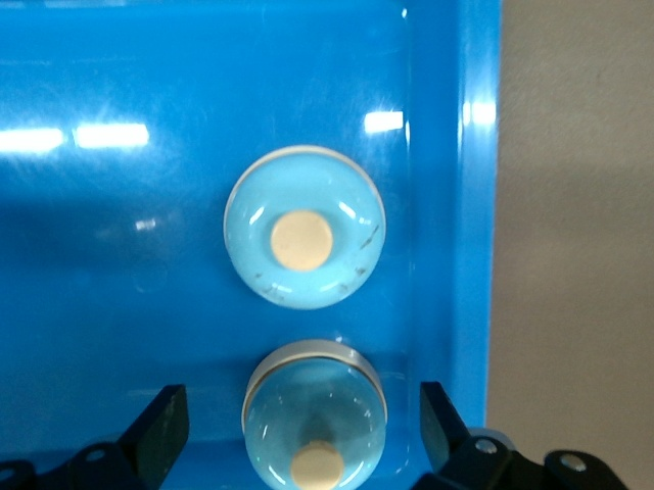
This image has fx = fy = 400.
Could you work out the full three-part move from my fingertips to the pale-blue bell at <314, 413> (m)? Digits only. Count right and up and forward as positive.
(+0.005, -0.001, -0.016)

